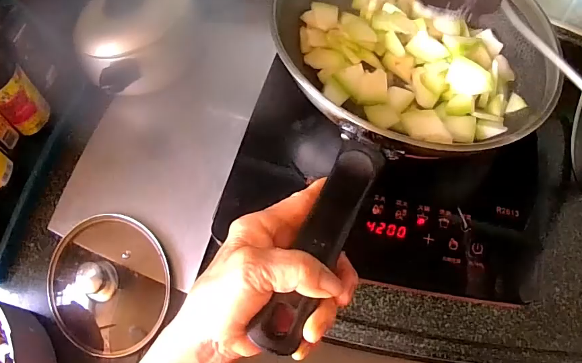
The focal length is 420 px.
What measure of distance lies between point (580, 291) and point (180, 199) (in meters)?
0.585

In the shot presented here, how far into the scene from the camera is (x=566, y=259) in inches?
20.02

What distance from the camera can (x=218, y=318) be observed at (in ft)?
0.736

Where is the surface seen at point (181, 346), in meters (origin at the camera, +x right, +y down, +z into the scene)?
(-0.070, 0.103, 0.238)

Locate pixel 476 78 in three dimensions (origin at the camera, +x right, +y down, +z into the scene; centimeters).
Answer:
(18.9, -10.4, 38.4)

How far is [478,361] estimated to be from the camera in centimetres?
46.6

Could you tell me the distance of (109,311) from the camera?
21.91 inches

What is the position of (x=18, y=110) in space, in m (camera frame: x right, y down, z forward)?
(-0.420, -0.095, 0.526)

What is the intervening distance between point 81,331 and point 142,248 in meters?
0.153

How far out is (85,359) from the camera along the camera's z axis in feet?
1.546

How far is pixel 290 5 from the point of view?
0.416 meters

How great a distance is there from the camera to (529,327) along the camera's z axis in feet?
1.537

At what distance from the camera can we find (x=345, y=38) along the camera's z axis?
0.427 meters

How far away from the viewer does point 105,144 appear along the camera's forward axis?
59.0cm
